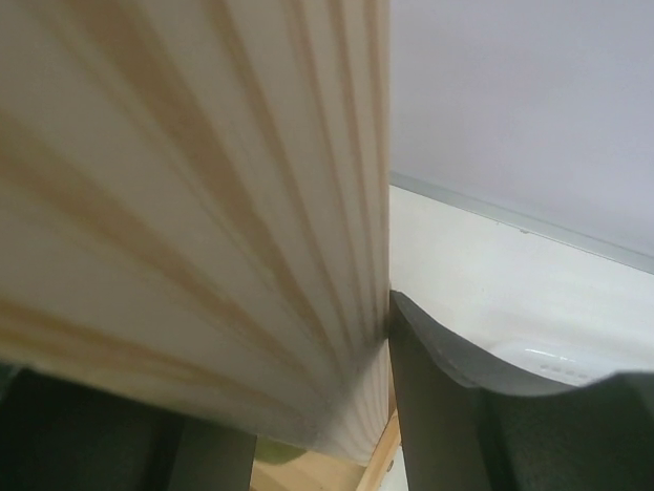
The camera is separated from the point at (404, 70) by 17.6 inches.
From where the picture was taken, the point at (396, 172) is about 22.6 inches away.
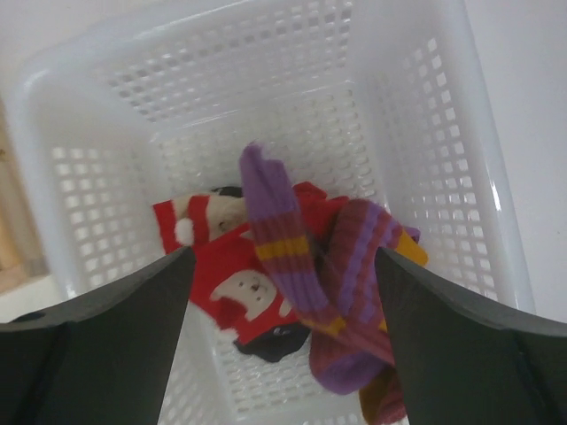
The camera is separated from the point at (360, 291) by 8.9 inches.
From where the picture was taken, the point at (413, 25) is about 8.3 inches away.
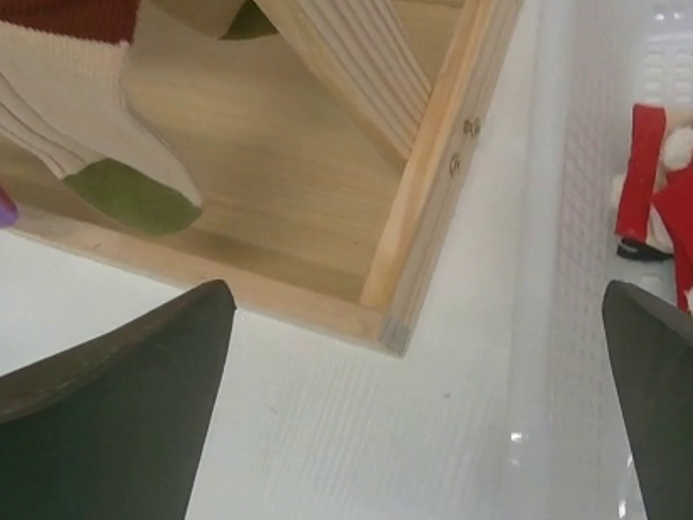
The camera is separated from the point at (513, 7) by 15.0 inches.
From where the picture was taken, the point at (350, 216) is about 15.5 inches away.
